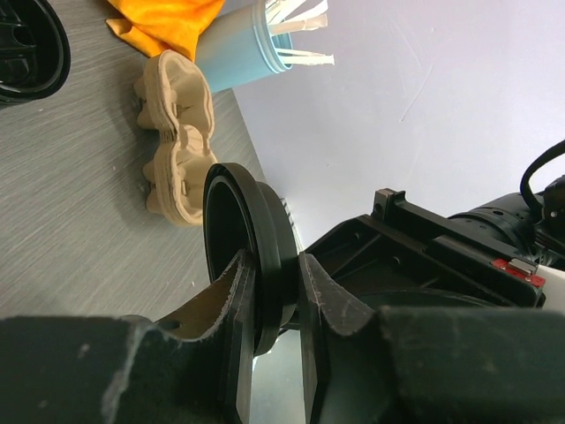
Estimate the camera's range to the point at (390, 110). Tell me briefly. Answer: From the viewpoint of this photo, the point at (390, 110) is 70.1 centimeters away.
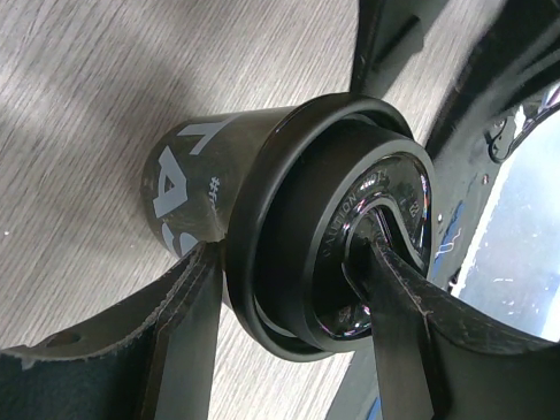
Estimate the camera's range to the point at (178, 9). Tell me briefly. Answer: From the viewpoint of this photo, the point at (178, 9) is 19.5 centimeters away.
